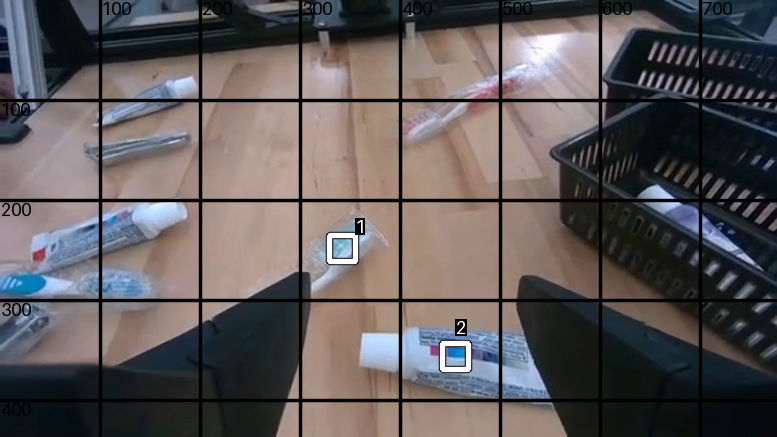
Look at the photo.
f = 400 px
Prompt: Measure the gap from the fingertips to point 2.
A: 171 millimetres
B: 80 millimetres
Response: B: 80 millimetres

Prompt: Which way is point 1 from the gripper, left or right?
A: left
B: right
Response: A: left

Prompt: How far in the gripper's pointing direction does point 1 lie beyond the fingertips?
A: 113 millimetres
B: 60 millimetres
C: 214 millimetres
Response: A: 113 millimetres

